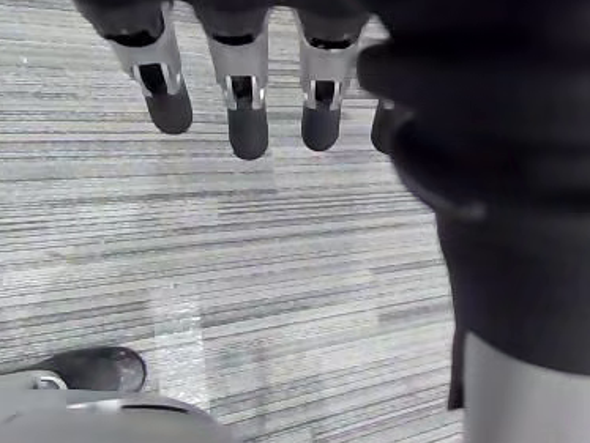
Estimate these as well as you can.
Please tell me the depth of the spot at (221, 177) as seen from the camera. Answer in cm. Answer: 58.1
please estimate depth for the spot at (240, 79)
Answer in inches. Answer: 6.4
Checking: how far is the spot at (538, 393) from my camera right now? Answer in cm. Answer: 7.4
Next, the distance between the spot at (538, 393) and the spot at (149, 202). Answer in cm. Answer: 51.9
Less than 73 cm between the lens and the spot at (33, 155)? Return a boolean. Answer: True
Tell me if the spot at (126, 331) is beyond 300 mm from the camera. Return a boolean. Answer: True
